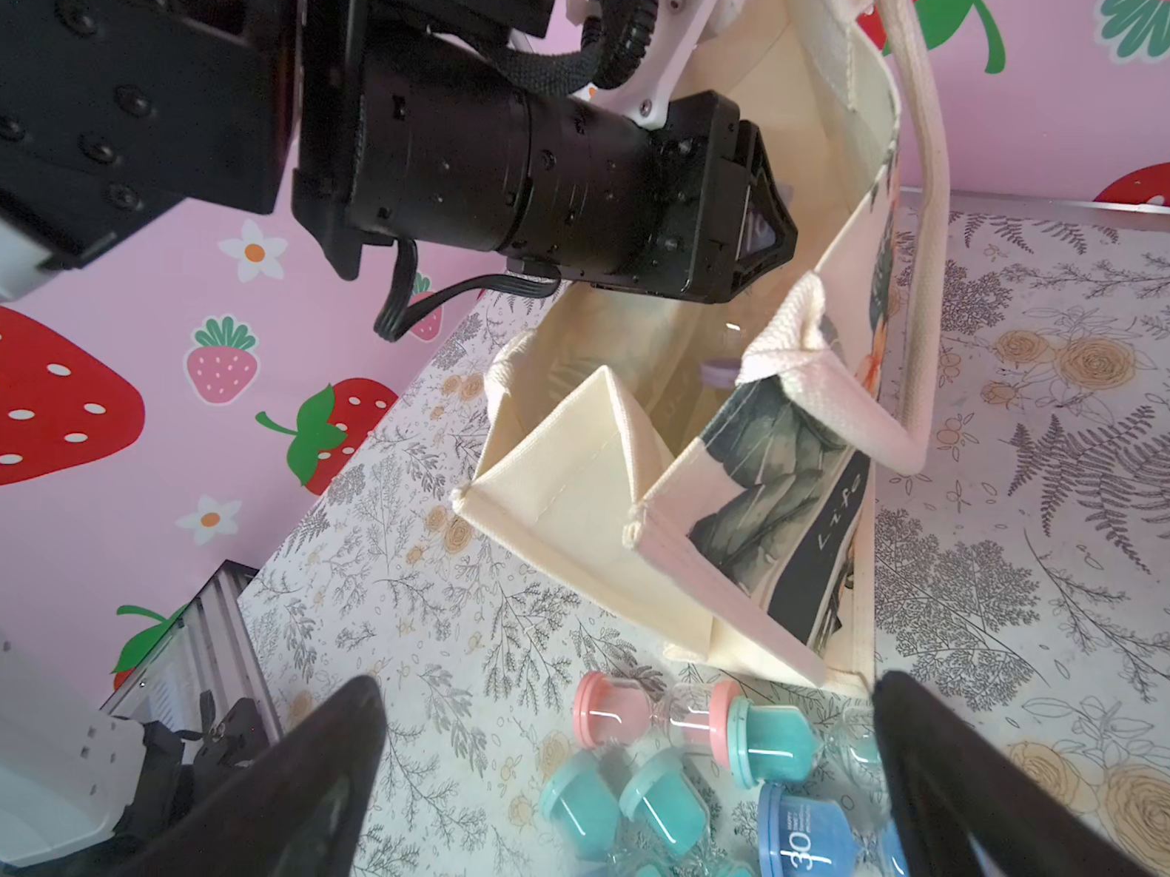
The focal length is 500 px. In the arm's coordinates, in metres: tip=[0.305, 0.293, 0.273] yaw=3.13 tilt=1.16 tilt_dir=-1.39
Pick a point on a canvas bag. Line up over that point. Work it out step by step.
Canvas bag: pixel (680, 536)
Where the gripper would land: (811, 792)
Gap right in the picture ≈ 0.006 m, ignoring height (the point only appears left of the landing spot because of the viewpoint)
Gap up in the picture ≈ 0.042 m
Picture right, in the arm's axes = (cos(yaw), sin(yaw)) = (cos(3.13), sin(3.13)) = (-1.000, 0.012)
Picture up, in the arm's axes = (-sin(yaw), cos(yaw)) = (-0.012, -1.000)
Move = gap right × picture right + gap up × picture up = 0.006 × (-1.000, 0.012) + 0.042 × (-0.012, -1.000) = (-0.007, -0.042) m
Target = tip + move = (0.305, 0.293) + (-0.007, -0.042) = (0.298, 0.251) m
Distance to move = √((-0.007)² + (-0.042)²) = 0.043 m
Lined up before moving (within 0.02 m)? 0.043 ≥ 0.02, so no
